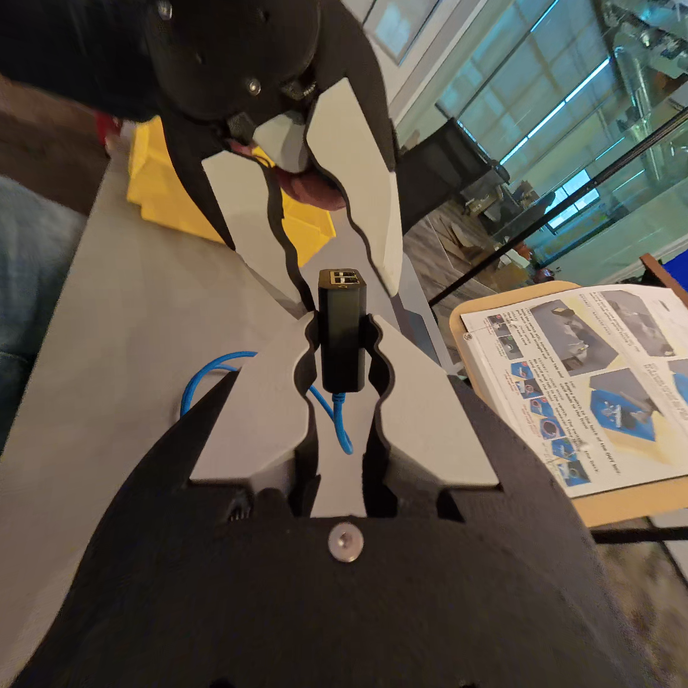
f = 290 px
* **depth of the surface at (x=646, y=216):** 4208 millimetres
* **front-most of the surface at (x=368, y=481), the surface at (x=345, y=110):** the surface at (x=345, y=110)
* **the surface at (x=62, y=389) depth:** 268 millimetres
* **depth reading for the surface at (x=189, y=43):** 117 millimetres
